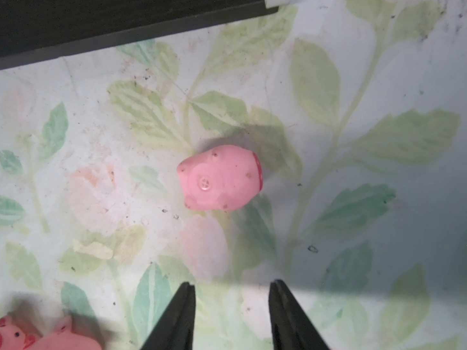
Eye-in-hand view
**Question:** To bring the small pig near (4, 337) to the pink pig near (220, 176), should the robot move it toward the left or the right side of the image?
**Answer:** right

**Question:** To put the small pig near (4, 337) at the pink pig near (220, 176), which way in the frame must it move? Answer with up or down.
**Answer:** up

